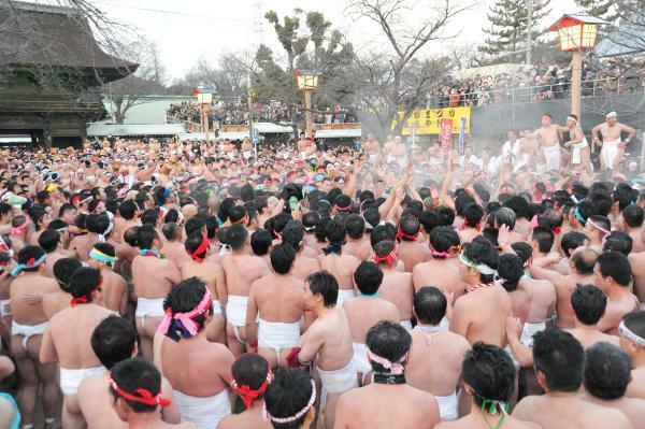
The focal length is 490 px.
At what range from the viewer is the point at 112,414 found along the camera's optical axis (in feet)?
8.95

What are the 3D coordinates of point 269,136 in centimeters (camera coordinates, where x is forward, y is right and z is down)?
(3441, -373, -550)

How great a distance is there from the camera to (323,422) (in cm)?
357

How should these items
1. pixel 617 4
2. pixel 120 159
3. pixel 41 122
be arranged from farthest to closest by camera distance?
pixel 41 122 → pixel 120 159 → pixel 617 4

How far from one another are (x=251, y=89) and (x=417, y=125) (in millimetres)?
7805

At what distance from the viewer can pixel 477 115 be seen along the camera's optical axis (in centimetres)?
1941

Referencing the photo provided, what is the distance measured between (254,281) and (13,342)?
214cm

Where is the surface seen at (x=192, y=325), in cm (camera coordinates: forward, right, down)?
(294, -77, 66)

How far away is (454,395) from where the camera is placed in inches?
123

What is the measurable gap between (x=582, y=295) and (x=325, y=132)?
3085 cm

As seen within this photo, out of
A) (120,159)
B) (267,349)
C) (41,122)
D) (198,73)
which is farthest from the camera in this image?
(198,73)

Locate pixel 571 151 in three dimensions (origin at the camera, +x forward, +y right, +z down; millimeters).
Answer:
(11742, 5949, -1516)

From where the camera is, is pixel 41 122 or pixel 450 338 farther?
pixel 41 122

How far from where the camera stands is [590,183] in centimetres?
953

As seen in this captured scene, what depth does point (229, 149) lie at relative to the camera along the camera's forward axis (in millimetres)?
22641

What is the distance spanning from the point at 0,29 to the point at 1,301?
354 centimetres

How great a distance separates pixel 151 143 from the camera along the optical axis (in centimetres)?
2547

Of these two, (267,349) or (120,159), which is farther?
(120,159)

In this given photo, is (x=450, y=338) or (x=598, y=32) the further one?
(x=598, y=32)

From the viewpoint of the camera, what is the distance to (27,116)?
25.4m

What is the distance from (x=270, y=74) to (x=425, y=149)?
414 inches

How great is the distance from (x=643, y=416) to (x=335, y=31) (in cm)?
1534

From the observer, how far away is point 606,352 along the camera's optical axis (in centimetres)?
223
